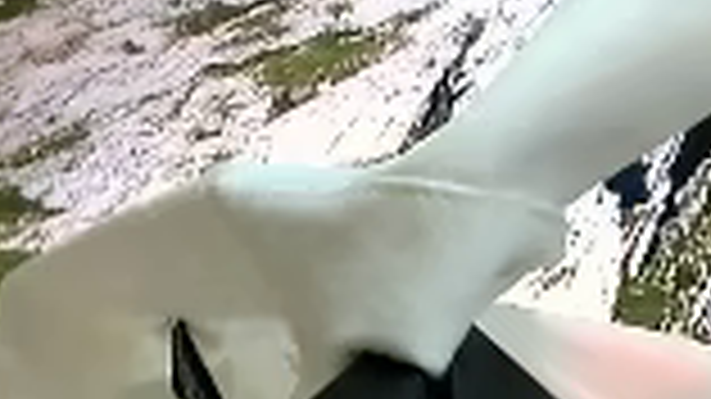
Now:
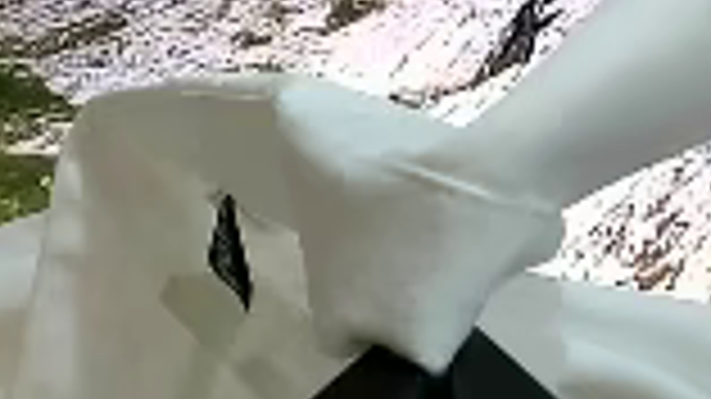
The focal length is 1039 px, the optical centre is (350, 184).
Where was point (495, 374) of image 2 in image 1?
on the gripper
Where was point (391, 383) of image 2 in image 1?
on the gripper
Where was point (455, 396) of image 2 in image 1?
on the gripper
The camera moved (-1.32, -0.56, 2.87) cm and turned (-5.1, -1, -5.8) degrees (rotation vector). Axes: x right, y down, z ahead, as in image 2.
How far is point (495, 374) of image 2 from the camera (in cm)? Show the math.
Match in image 1: it moves with the camera, so can't triangulate
Depth ≈ 13.8 cm
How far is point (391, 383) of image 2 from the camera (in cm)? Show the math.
Match in image 1: it moves with the camera, so can't triangulate
Depth ≈ 13.3 cm
